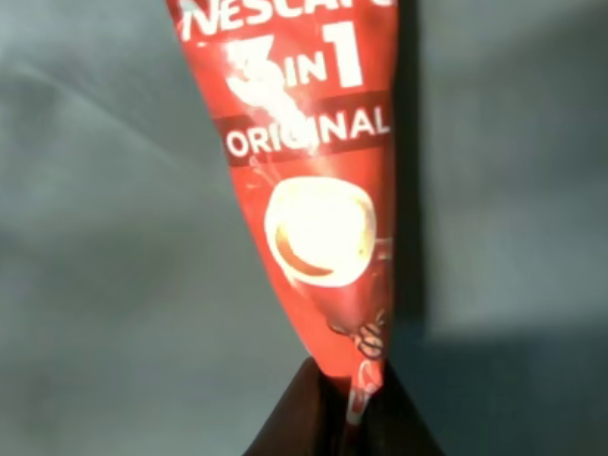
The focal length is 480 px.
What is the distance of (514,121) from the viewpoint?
0.074 m

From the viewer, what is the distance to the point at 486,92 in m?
0.074

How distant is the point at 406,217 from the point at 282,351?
0.121 feet

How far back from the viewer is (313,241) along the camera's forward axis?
0.077m

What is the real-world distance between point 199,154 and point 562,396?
0.082 m

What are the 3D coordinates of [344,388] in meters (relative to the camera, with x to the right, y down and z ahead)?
(0.007, 0.026, 0.078)

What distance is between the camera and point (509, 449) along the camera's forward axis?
3.67 inches

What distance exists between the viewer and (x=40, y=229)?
9.8 centimetres

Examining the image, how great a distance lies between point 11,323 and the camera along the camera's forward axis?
0.345 ft

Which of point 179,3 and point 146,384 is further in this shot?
point 146,384

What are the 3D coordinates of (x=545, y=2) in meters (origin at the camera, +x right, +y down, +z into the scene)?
(0.037, -0.034, 0.069)

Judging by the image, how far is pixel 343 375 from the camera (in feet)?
0.257

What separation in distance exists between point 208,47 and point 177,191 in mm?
28

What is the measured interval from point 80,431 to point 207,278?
5.0 cm

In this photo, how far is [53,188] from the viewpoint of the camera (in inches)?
3.74

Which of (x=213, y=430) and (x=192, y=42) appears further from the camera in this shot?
(x=213, y=430)

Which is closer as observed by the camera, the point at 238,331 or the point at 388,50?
the point at 388,50

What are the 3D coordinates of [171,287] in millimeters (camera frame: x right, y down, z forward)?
(-26, 11, 96)

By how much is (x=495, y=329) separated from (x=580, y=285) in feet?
0.055

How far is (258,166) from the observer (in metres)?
0.077

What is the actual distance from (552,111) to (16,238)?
0.102 m
